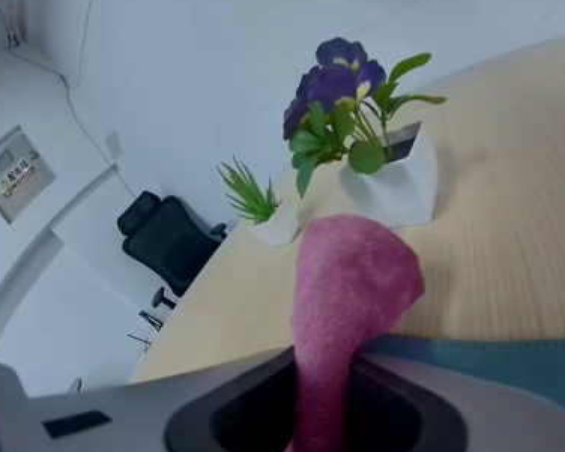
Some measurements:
> Looking at this photo, what's the depth of the cloth at [338, 310]? (in centimeters) No need to be exact. Return JSON.
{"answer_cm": 9}
> How far is the cloth at [338, 310] from the spot at pixel [205, 131]? (in centimeters) No need to be exact. Return JSON.
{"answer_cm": 122}
> Along the viewing direction, how far away is the spot at pixel [205, 131]? (in centimeters) No need to be exact. Return JSON.
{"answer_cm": 111}
> Which sits further from the lens, the spot at pixel [305, 271] or the spot at pixel [419, 110]? Return JSON.
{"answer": "spot at pixel [419, 110]"}
